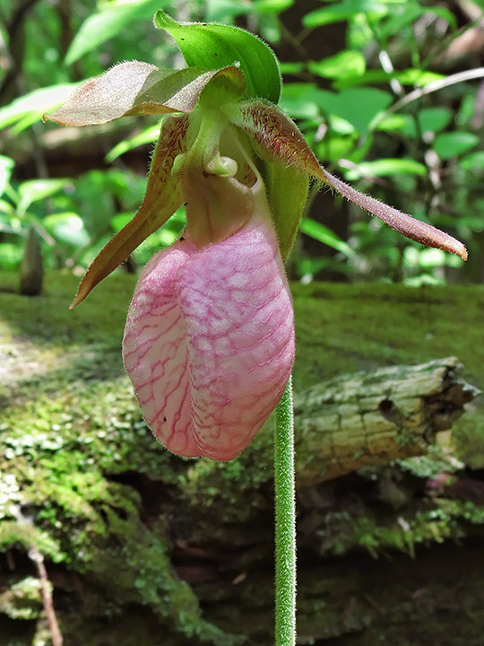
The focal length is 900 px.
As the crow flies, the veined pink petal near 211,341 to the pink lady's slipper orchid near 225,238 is 2.8 cm.
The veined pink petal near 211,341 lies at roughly 19.0 cm from the camera.
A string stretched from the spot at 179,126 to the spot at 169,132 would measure 0.3 cm.
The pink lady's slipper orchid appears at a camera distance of 20.6 cm.
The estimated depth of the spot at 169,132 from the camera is 21.5 cm.
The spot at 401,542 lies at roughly 30.7 cm from the camera.
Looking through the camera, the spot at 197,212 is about 21.2 cm away.
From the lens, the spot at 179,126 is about 21.4 cm away.
